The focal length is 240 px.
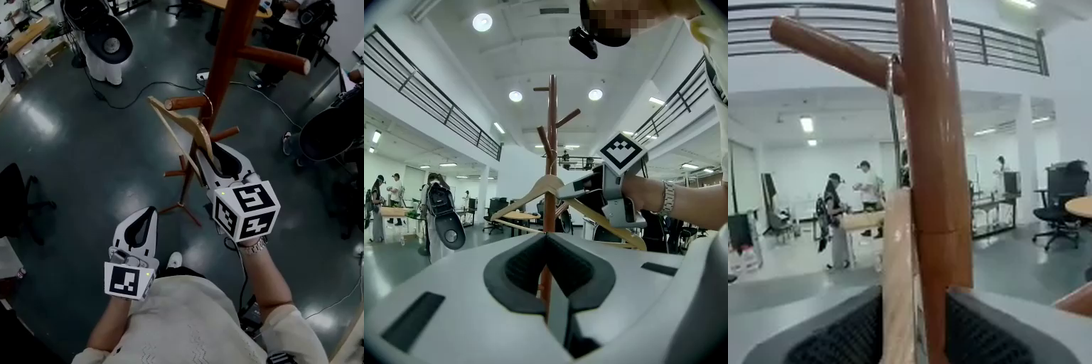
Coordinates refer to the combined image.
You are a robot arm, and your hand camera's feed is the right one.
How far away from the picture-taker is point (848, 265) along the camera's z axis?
381.8 centimetres

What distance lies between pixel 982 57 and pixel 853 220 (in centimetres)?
368.5

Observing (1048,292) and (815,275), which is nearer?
(1048,292)

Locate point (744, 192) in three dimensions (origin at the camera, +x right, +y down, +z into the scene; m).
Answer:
(-4.371, 0.336, 5.552)

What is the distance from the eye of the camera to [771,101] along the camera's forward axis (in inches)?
129.88

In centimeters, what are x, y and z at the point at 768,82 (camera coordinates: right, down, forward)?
(-187.6, -129.3, 270.3)

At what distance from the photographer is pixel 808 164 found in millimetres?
6662

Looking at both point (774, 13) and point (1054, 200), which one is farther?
point (1054, 200)

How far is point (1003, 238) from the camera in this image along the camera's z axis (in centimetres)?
400.5

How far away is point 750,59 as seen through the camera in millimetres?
2586

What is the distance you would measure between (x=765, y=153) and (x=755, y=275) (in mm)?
4140

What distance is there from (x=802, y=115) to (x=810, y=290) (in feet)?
9.89

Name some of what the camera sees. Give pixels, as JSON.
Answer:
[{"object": "hanger", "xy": [899, 361]}]

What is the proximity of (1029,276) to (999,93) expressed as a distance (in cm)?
303.9

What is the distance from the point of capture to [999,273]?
8.985 feet

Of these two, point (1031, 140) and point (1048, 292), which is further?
point (1031, 140)

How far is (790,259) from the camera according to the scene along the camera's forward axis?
4251 mm

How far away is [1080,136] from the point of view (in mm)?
3845
